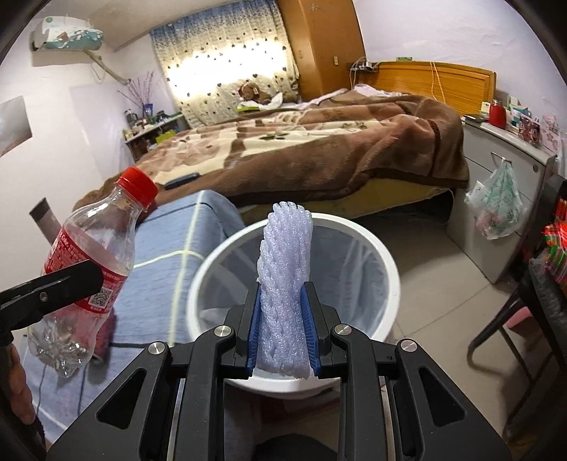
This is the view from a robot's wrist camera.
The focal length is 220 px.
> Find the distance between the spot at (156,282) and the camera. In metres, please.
0.272 metres
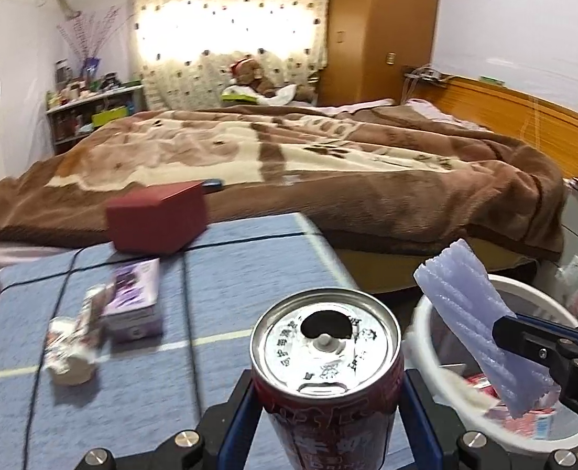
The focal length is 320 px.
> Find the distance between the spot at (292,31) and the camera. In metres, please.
2.260 metres
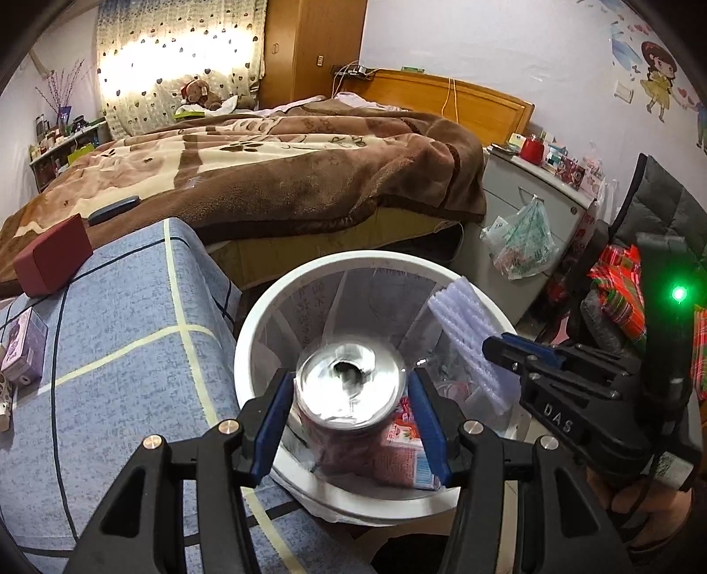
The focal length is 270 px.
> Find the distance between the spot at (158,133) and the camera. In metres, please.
0.910 metres
